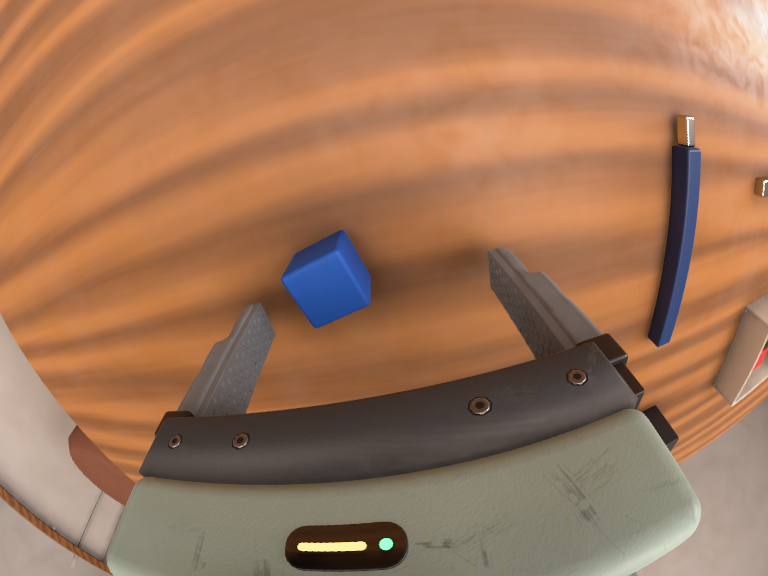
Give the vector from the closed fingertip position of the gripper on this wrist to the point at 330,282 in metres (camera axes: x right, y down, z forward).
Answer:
(-0.018, -0.006, -0.017)

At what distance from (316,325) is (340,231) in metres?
0.046

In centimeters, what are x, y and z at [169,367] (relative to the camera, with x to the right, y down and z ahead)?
(-15.7, 5.8, 19.7)

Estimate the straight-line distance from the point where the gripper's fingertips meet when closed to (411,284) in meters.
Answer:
0.027

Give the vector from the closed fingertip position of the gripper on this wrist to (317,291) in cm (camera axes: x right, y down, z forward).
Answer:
(-2.4, -0.2, -1.5)

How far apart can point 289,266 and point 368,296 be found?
0.039 m

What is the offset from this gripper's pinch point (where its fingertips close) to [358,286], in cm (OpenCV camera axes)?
(-0.6, -0.4, -1.5)

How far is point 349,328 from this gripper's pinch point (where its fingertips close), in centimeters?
4.0

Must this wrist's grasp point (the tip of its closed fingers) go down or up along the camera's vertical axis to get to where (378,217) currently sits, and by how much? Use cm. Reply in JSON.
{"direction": "up", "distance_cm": 3.7}

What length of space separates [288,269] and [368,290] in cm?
3.8

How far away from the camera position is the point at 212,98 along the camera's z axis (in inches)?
4.78

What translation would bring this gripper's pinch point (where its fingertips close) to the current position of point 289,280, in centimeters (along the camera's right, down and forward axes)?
(-3.6, -0.7, -1.8)

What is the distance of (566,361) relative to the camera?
59 mm

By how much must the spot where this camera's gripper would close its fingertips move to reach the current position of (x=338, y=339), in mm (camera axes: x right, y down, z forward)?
(-22, 27, 34)

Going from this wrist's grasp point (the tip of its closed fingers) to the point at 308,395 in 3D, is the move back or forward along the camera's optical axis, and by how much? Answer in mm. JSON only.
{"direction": "forward", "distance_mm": 56}

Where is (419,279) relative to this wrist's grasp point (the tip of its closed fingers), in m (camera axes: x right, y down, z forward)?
(0.023, -0.008, 0.018)

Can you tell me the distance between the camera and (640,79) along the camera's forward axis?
115 mm

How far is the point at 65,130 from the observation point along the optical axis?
11.4 centimetres

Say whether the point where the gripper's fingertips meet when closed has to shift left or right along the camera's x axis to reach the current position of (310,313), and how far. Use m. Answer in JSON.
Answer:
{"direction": "left", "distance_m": 0.029}

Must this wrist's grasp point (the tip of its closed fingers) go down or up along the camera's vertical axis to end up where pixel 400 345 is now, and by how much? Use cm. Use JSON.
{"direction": "down", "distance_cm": 3.1}
